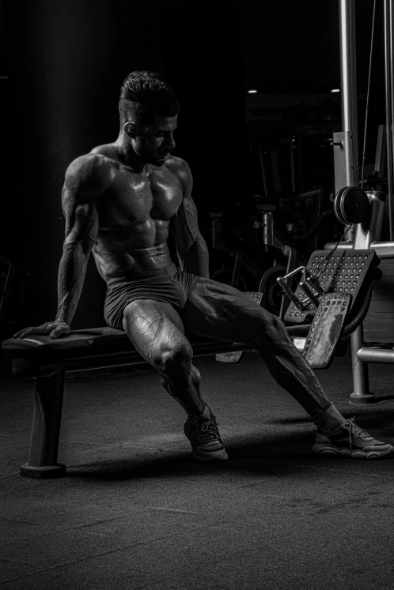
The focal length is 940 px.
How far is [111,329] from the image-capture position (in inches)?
138

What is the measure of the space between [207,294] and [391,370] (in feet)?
8.18

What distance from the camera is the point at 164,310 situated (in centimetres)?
346

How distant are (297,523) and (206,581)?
524mm

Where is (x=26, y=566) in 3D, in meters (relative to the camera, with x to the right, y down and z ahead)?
(-0.42, 0.67, 2.34)

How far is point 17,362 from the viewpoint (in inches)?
128

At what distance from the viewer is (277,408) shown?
15.2 feet

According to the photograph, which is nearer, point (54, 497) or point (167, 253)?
point (54, 497)

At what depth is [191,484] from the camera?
3144mm

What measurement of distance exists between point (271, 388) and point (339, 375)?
598 mm

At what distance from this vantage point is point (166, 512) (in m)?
2.79

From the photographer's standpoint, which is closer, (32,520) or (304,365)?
(32,520)

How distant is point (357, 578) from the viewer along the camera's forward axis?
7.02 feet

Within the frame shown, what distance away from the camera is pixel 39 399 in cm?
340

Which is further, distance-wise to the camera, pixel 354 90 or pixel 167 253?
pixel 354 90

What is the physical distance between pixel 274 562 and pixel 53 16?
4489mm

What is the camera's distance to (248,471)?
330 centimetres

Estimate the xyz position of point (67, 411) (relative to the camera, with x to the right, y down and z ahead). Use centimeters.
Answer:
(-66, 59, 479)

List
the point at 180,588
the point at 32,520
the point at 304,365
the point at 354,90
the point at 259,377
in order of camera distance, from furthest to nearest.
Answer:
1. the point at 259,377
2. the point at 354,90
3. the point at 304,365
4. the point at 32,520
5. the point at 180,588

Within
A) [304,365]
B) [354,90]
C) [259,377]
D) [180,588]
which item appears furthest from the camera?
[259,377]

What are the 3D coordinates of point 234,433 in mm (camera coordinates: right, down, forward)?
(161, 593, 4050)

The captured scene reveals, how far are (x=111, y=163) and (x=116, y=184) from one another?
0.27 ft

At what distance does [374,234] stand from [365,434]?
55.2 inches
